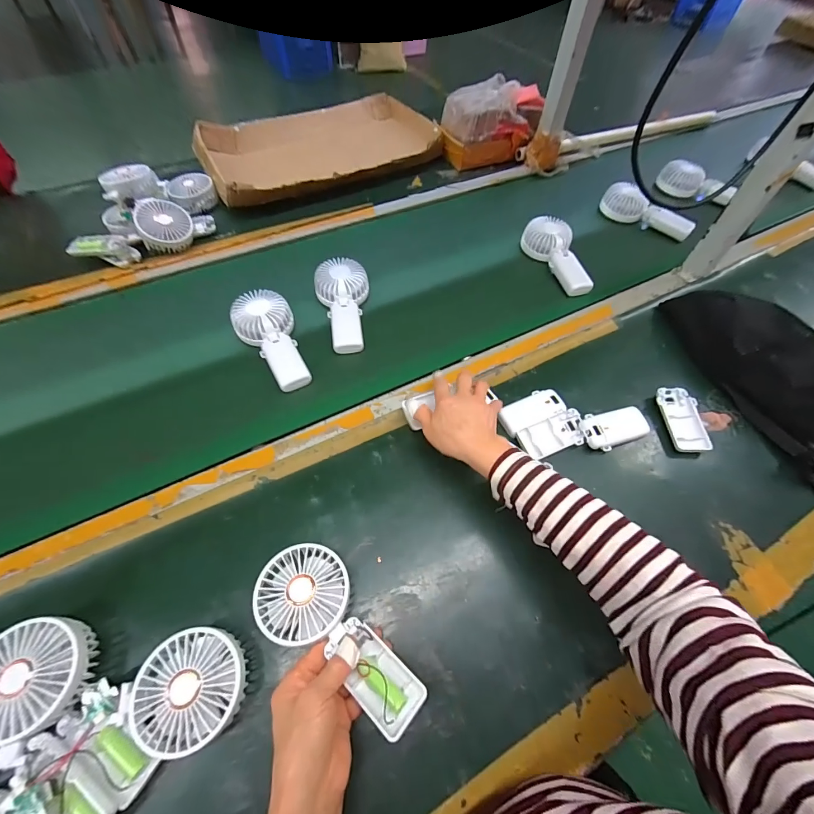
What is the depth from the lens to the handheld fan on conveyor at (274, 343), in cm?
53.6
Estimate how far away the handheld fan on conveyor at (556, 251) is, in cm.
66.9
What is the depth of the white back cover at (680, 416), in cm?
50.0
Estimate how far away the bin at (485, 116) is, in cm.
87.9
